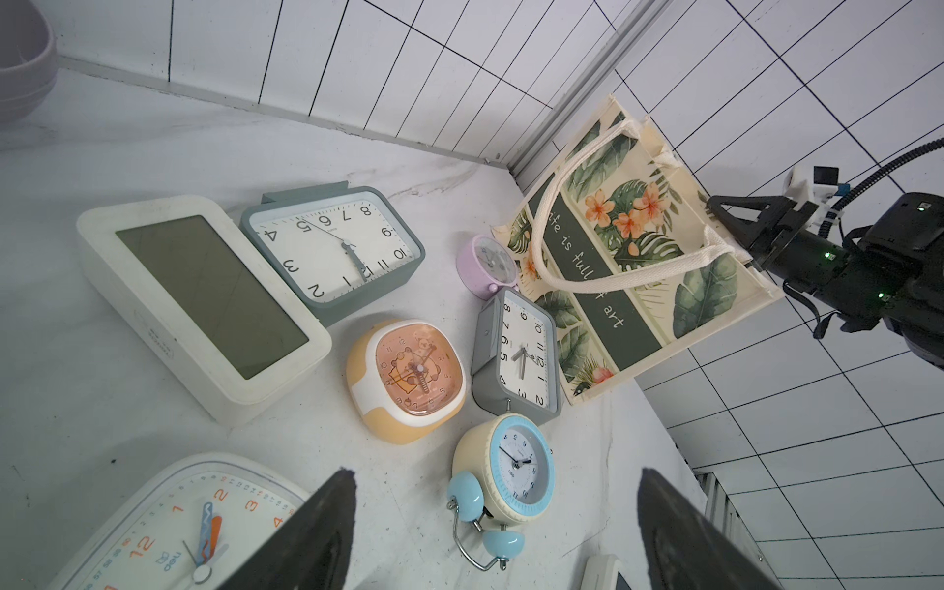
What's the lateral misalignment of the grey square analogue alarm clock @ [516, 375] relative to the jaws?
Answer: Something like 3 cm right.
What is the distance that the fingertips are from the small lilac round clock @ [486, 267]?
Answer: Looks like 35 cm.
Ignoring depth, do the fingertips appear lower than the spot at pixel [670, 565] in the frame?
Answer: No.
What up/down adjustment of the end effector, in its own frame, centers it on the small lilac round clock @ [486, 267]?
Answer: The gripper should go 8 cm down.
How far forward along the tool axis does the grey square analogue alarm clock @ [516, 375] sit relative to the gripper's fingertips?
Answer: 23 cm ahead.
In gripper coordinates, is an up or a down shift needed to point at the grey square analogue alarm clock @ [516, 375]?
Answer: Shift down.
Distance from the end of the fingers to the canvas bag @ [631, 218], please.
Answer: Close to 36 cm.
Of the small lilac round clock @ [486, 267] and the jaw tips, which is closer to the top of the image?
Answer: The small lilac round clock @ [486, 267] is closer to the top edge than the jaw tips.
